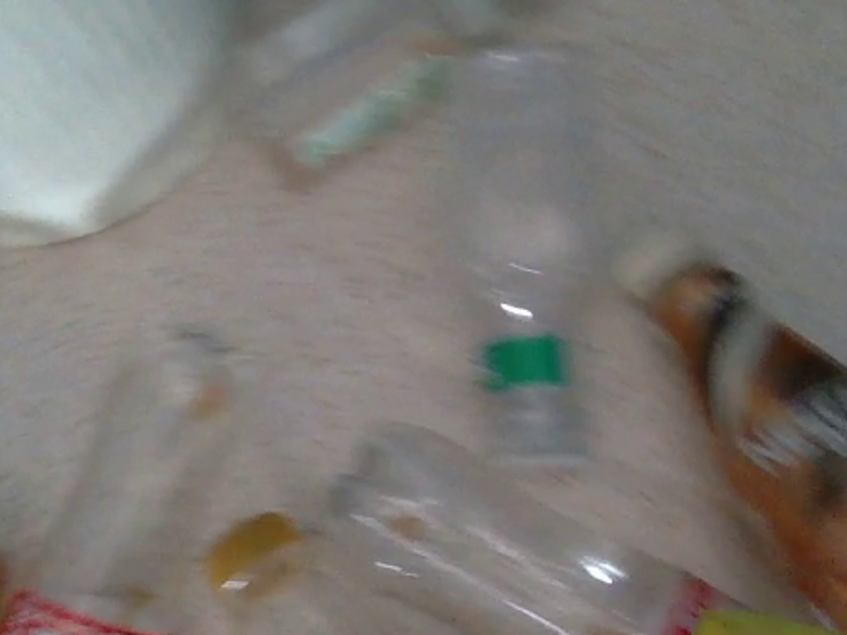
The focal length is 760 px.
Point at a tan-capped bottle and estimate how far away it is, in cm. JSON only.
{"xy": [824, 460], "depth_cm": 22.8}
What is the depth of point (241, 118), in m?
0.391
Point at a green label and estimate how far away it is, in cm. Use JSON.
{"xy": [516, 362], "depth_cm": 27.7}
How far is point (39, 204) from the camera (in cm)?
35.6
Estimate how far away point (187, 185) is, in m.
0.386
